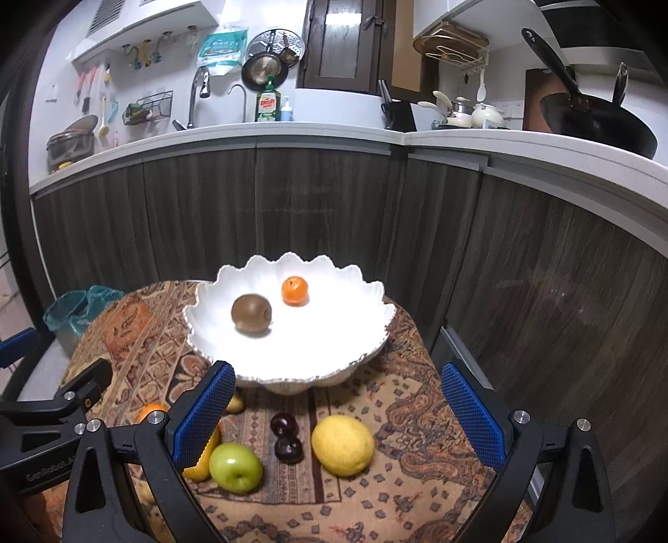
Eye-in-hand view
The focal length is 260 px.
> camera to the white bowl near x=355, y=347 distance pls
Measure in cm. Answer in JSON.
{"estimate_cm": 33.7}
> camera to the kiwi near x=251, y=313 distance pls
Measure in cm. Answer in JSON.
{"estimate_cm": 34.6}
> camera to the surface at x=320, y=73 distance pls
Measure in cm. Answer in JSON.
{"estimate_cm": 97.5}
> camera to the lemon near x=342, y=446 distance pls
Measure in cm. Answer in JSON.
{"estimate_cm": 18.5}
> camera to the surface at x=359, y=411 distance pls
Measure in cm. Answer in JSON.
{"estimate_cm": 26.8}
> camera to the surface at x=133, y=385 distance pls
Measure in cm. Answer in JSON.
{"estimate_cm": 24.2}
